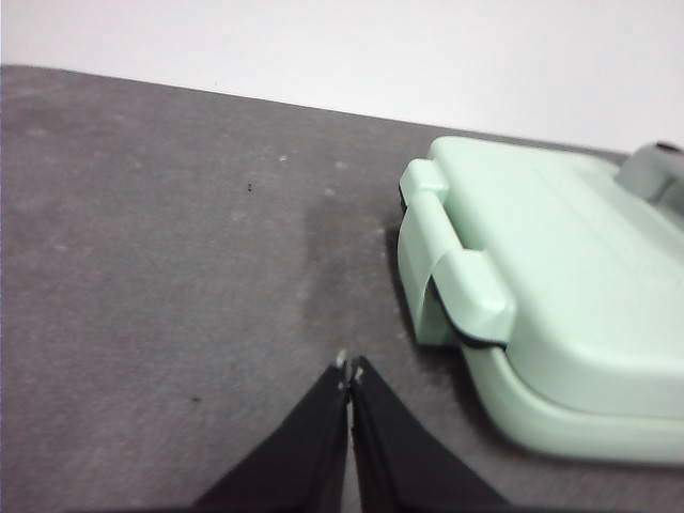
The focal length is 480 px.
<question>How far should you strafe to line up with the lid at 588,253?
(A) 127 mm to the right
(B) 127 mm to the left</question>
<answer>A</answer>
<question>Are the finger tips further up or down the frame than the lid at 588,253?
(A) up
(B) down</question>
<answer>B</answer>
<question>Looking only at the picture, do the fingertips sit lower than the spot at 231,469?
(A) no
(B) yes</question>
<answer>A</answer>
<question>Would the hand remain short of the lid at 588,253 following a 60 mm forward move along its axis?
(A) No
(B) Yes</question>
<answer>B</answer>
